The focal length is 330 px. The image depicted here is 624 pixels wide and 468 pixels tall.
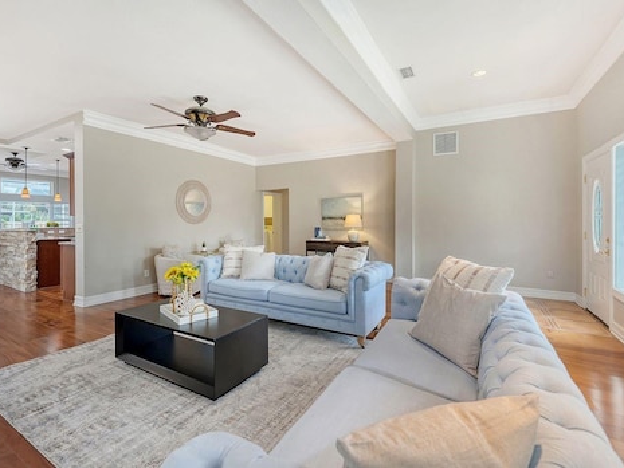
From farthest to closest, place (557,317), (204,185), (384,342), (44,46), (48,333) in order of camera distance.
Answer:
(204,185) > (557,317) > (48,333) > (44,46) > (384,342)

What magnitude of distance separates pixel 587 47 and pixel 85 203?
20.2 ft

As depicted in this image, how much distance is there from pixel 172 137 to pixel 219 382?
15.5 ft

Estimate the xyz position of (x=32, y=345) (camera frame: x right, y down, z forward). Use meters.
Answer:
(-2.71, 1.08, 2.94)

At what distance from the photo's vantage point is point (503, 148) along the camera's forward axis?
5.18 m

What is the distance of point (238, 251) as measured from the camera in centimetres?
427

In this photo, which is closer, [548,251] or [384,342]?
[384,342]

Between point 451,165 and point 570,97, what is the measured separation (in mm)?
1614

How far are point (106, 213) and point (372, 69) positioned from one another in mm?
4151

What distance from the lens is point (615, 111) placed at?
360 cm

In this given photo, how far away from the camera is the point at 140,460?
1593 millimetres

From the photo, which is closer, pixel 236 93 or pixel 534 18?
pixel 534 18

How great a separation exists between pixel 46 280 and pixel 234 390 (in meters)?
5.48

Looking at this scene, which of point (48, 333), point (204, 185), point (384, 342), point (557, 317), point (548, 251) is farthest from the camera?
point (204, 185)

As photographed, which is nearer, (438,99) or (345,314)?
(345,314)

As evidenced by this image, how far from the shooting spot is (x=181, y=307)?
2572 millimetres

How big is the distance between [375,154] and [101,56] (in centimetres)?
477

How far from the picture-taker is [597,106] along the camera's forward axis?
404 cm

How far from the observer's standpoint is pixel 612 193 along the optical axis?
3.80 meters

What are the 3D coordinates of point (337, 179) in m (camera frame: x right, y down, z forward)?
(0.49, -1.14, 6.86)

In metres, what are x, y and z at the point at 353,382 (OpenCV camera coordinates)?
(0.19, 0.70, 1.57)

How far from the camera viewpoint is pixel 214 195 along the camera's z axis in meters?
6.65

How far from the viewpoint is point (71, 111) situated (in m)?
4.35
